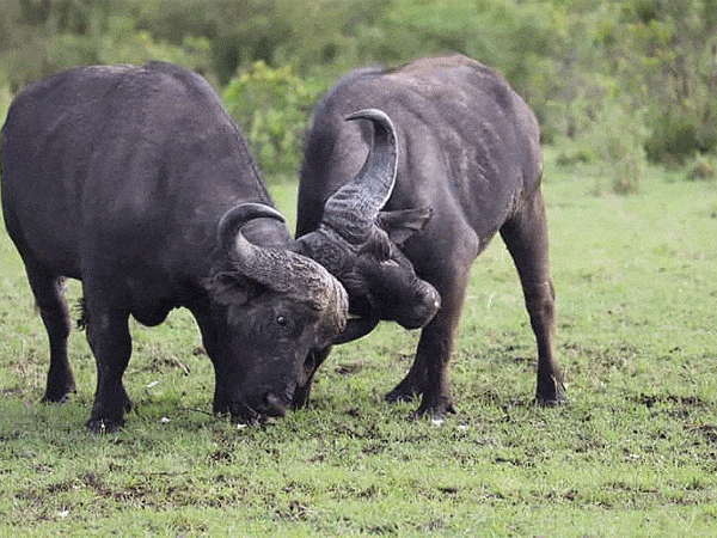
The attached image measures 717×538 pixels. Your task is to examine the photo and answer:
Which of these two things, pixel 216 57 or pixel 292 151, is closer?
pixel 292 151

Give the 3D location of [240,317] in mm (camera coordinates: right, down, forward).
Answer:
(-586, 241, 14010)

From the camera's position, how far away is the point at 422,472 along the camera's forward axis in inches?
514

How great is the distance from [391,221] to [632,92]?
93.7 feet

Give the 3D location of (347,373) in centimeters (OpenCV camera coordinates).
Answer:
(-7, 67, 1802)

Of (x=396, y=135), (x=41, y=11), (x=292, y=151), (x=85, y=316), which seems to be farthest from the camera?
(x=41, y=11)

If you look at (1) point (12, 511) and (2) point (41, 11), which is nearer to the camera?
(1) point (12, 511)

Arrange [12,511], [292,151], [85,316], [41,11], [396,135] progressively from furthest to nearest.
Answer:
[41,11] → [292,151] → [85,316] → [396,135] → [12,511]

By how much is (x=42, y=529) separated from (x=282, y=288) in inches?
99.7

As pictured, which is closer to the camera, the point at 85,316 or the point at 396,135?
the point at 396,135

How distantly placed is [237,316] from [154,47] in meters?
46.1

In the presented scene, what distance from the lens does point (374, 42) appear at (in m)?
70.4

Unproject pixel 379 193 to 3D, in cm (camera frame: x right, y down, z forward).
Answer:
(10, -38, 1391)

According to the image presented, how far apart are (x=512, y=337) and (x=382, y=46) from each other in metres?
50.8

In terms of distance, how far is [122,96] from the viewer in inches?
612

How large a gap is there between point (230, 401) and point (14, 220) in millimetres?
2422

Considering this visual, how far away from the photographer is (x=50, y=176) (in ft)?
51.5

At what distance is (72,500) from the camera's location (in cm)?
1223

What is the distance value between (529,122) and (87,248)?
3589 mm

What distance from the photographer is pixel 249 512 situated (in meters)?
11.9

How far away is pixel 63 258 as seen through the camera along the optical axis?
15.6m

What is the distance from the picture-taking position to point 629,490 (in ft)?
41.0

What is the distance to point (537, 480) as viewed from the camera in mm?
12841
